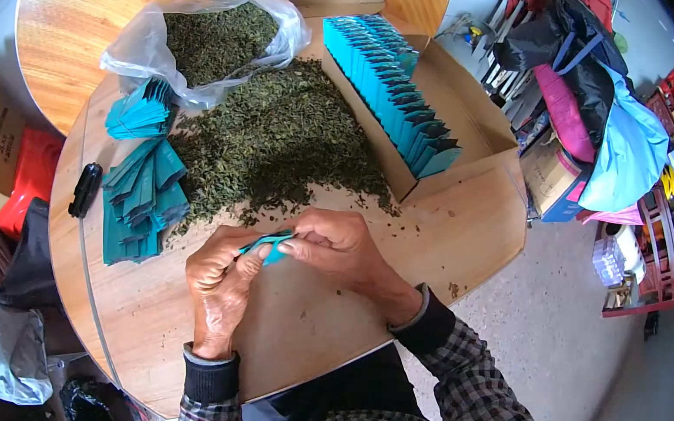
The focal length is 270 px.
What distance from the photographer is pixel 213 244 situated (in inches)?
9.95

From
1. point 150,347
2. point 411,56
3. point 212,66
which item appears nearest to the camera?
point 150,347

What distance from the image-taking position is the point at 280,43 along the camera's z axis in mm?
463

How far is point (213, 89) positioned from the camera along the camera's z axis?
1.183 ft

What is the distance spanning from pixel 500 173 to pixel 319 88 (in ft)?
1.296

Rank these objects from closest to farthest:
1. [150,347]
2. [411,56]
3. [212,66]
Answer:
[150,347] → [411,56] → [212,66]

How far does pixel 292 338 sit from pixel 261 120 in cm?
32.9

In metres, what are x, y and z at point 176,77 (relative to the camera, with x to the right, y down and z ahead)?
(-0.273, -0.242, 0.366)

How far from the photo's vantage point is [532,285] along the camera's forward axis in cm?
122.1

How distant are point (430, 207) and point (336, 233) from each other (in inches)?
8.98

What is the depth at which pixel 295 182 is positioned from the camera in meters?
0.407

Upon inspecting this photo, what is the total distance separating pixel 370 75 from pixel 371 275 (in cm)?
27.5

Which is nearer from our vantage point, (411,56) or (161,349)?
(161,349)

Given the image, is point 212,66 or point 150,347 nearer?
point 150,347

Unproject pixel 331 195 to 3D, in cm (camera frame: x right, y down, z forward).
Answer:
(-0.9, -2.3, 41.3)

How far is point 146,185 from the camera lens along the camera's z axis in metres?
0.319

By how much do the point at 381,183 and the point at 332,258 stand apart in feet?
0.624

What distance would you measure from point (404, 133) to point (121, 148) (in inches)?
19.89

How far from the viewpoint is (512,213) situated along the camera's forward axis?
0.458 metres

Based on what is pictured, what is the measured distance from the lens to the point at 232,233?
263 millimetres

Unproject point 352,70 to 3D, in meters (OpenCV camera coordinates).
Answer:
(0.028, -0.225, 0.387)

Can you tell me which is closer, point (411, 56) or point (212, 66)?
point (411, 56)

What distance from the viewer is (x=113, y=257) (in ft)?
0.953
